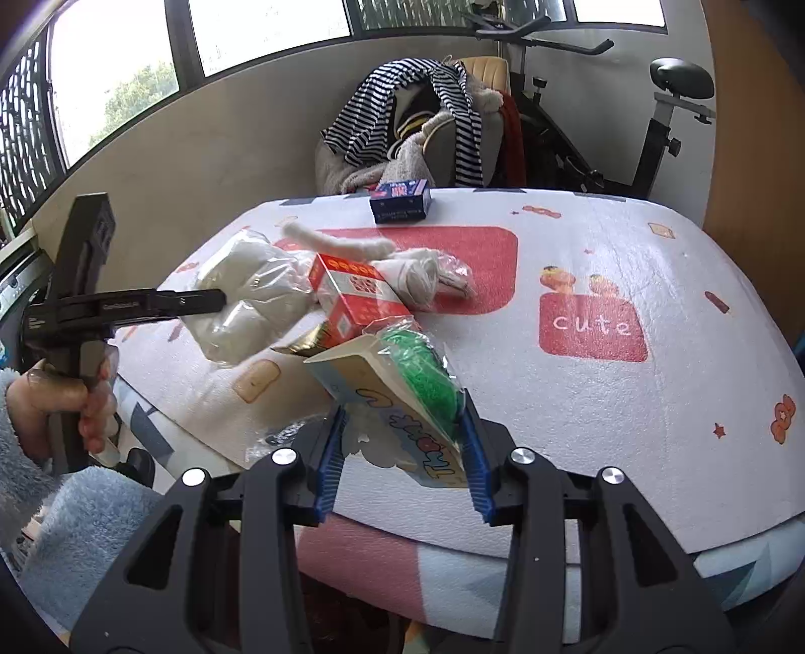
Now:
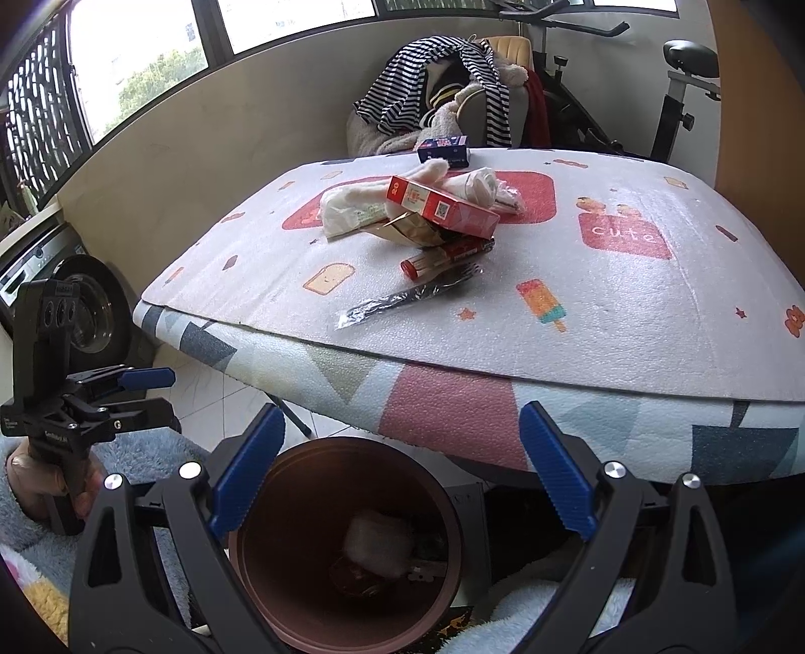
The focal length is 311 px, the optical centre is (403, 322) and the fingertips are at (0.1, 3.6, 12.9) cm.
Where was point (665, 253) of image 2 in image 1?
[640, 352]
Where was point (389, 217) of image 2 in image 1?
[320, 302]
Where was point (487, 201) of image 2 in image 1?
[425, 295]
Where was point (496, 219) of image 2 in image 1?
[435, 314]
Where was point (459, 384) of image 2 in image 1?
[365, 539]
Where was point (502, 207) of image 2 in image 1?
[449, 290]
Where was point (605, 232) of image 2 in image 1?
[569, 324]
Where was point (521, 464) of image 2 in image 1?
[421, 618]
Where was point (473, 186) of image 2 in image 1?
[406, 282]
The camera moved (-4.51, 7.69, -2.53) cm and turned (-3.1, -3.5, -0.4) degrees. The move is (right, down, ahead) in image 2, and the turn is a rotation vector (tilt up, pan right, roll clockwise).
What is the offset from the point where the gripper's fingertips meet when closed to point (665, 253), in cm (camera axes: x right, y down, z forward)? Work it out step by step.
Same point in image 1: (640, 352)
Lens distortion: too large to triangulate
Depth ≈ 20.1 cm
Right of the camera ≈ 23.8 cm
Down from the camera ≈ -6.3 cm
From the fingertips = (right, down, depth) - fingertips = (23.8, -6.3, 20.1) - (0.1, 3.6, 12.9) = (23.7, -9.9, 7.2) cm
Between the fingers? no
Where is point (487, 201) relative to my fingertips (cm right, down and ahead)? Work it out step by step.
Same point in image 1: (425, 295)
Lens distortion: too large to triangulate
Depth ≈ 26.7 cm
Right of the camera ≈ 7.9 cm
Down from the camera ≈ -11.3 cm
From the fingertips = (right, down, depth) - fingertips = (7.9, -11.3, 26.7) - (0.1, 3.6, 12.9) = (7.8, -14.9, 13.8) cm
Between the fingers? no
